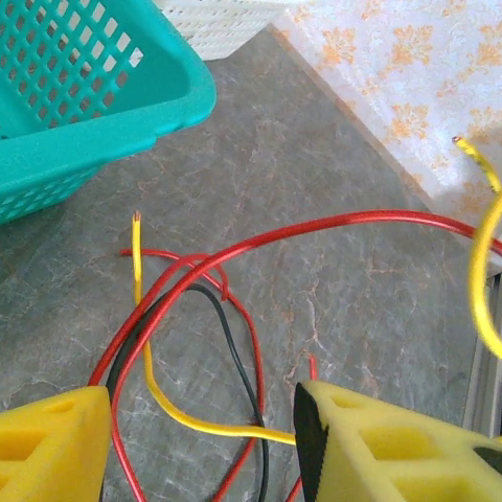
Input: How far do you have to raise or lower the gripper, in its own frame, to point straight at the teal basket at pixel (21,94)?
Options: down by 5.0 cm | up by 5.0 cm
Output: up by 5.0 cm
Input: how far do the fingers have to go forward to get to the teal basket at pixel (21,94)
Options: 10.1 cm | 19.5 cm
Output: 19.5 cm
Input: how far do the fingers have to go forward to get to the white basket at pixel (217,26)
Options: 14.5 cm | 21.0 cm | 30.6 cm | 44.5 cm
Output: 30.6 cm
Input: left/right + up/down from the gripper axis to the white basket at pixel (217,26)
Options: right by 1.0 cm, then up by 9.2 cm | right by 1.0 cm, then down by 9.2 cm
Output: right by 1.0 cm, then up by 9.2 cm
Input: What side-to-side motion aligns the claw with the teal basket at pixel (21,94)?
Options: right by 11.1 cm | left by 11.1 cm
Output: left by 11.1 cm
